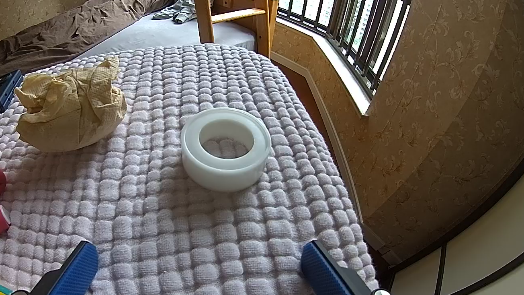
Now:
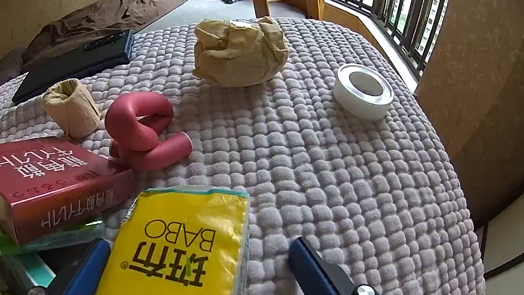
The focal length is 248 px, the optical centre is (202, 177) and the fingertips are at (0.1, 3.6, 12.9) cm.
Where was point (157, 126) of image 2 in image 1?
out of view
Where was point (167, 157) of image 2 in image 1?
out of view
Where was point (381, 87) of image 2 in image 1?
[252, 141]
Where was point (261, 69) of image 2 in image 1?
[75, 134]
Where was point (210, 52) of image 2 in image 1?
[24, 116]
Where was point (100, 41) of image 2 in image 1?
out of view
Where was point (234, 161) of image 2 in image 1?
[38, 245]
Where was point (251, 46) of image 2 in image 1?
[59, 107]
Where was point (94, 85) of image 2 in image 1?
out of view
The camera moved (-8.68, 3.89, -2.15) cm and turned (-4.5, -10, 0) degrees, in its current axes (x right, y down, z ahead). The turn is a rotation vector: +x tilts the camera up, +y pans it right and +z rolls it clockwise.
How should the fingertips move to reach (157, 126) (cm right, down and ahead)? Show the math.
Same point in image 1: out of view, so can't triangulate
Depth by eye ≈ 15.4 cm
Right of the camera = (x − centre x) × depth / focal length = (157 − 202) × 15.4 / 248 = -2.8 cm
Down from the camera = (y − centre y) × depth / focal length = (126 − 177) × 15.4 / 248 = -3.2 cm
From the fingertips = (right, down, depth) − fingertips = (-2.8, -3.2, 15.4) − (0.1, 3.6, 12.9) = (-2.9, -6.8, 2.5) cm
Between the fingers? no
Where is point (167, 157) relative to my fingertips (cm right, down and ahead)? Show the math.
Same point in image 1: out of view, so can't triangulate
Depth by eye ≈ 13.9 cm
Right of the camera = (x − centre x) × depth / focal length = (167 − 202) × 13.9 / 248 = -2.0 cm
Down from the camera = (y − centre y) × depth / focal length = (157 − 177) × 13.9 / 248 = -1.1 cm
From the fingertips = (right, down, depth) − fingertips = (-2.0, -1.1, 13.9) − (0.1, 3.6, 12.9) = (-2.1, -4.7, 1.0) cm
Between the fingers? no
